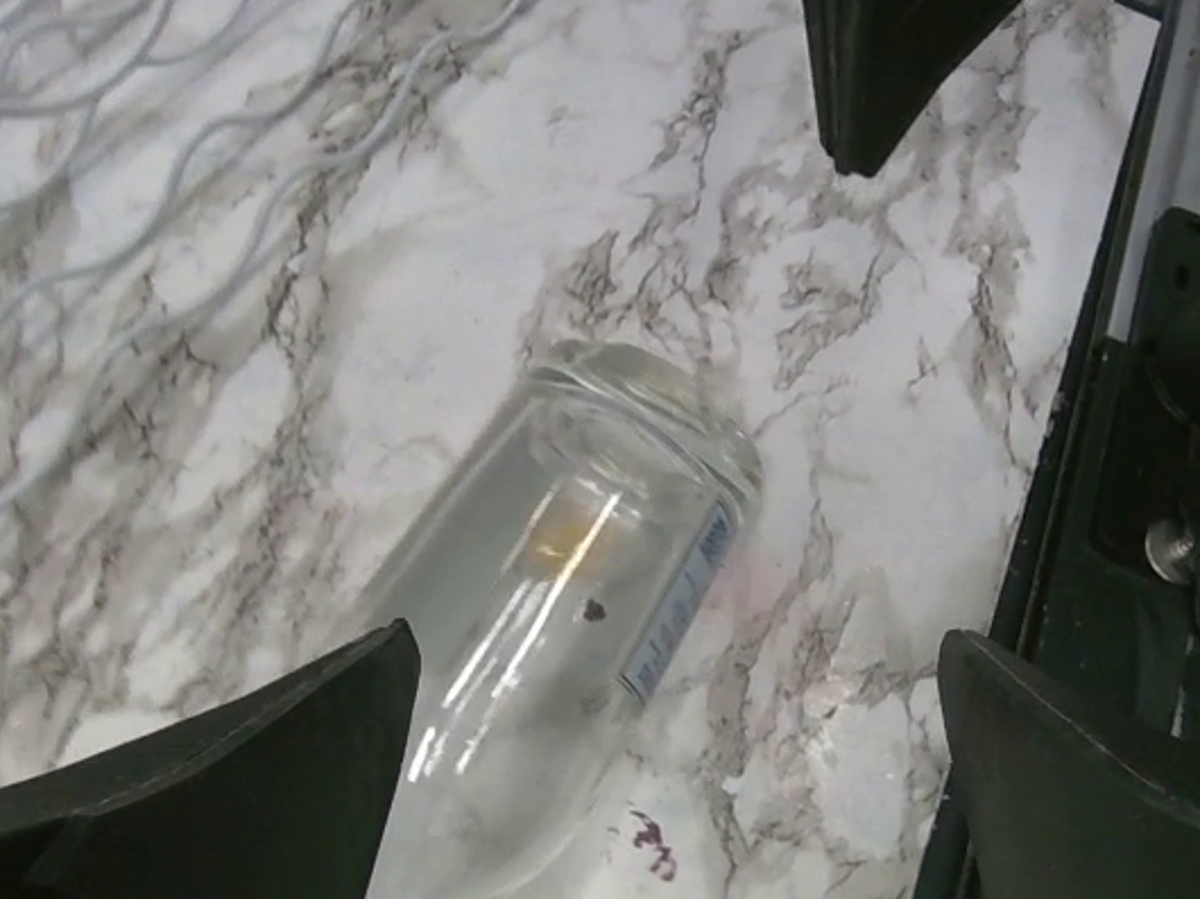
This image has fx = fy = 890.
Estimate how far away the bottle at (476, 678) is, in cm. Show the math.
Actual size ≈ 10.0 cm
Endpoints: (358, 612), (613, 755)
Size in the image = √((613 - 358)² + (755 - 612)²) = 292 px
Distance = focal length × actual size / size in the image = 890 × 10.0 / 292 = 30.5 cm
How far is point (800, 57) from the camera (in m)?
0.443
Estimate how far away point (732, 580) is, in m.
0.339
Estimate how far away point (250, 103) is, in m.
0.373
